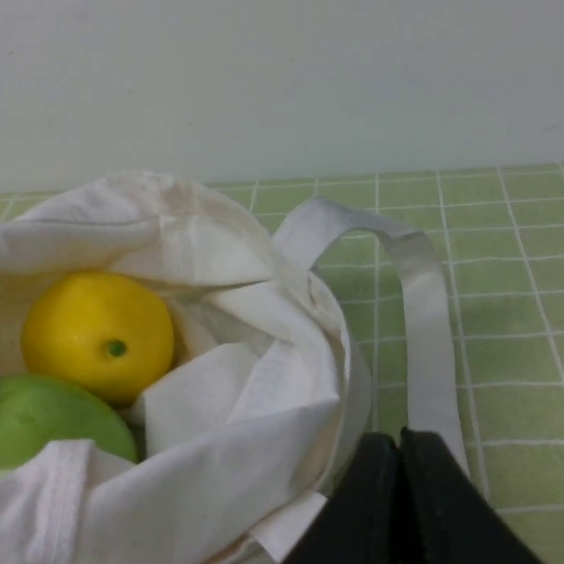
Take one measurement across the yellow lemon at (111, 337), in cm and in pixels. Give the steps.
True span ≈ 6.3 cm
Opposite edges: (32, 305), (175, 363)
Apparent span = √((175 - 32)² + (363 - 305)²) = 154 px
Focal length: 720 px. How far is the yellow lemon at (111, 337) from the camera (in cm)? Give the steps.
Depth = focal length · true span / apparent span = 720 · 6.3 / 154 = 29.5 cm
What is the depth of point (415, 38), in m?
0.519
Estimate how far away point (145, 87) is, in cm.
54.2
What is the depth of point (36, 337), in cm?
29.7
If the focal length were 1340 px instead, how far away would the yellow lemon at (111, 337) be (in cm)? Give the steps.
Depth = focal length · true span / apparent span = 1340 · 6.3 / 154 = 54.8 cm
